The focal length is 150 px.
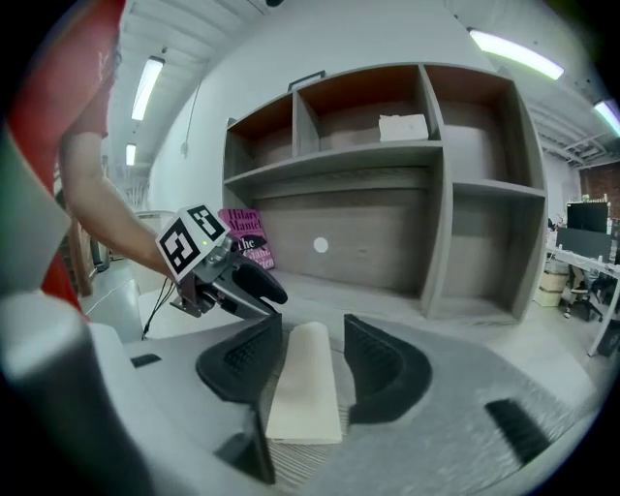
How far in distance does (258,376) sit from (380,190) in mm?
425

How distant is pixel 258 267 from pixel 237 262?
37mm

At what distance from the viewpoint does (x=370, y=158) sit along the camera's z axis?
0.281 m

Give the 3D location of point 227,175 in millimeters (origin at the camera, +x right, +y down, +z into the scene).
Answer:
(-304, -243, 450)

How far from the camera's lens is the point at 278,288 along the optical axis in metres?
0.243

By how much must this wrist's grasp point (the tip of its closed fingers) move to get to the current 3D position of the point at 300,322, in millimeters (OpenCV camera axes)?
(-17, 104, 167)

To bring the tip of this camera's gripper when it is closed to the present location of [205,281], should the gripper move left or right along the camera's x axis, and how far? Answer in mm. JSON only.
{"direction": "left", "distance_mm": 120}

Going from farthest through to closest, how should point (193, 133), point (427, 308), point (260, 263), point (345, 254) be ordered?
1. point (193, 133)
2. point (260, 263)
3. point (345, 254)
4. point (427, 308)

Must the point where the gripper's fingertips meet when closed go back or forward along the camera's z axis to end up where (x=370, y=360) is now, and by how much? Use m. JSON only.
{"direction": "back", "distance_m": 0.044}

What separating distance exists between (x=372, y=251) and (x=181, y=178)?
1218 mm

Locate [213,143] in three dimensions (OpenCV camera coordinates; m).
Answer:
(-0.565, -0.572, 0.644)

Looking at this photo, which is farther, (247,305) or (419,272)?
(419,272)

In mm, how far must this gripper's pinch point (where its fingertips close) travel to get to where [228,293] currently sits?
116

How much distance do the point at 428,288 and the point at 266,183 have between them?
1.897 ft

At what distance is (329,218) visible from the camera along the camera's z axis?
44.3 centimetres

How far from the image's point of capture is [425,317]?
0.245 meters

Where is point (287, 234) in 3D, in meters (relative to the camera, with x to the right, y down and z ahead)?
(-0.093, -0.033, 0.527)

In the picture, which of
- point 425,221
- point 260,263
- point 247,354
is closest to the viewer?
point 247,354

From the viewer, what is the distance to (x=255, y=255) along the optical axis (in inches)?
19.73

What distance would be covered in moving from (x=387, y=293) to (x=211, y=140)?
1.128 metres

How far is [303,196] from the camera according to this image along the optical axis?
1.532 feet

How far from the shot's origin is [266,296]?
24.3cm

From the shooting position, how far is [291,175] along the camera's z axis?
1.381 feet

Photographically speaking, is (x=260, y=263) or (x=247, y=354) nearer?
(x=247, y=354)

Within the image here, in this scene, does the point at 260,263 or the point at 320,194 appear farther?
the point at 260,263

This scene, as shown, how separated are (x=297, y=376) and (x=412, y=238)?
390 mm

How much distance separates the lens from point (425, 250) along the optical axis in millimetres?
323
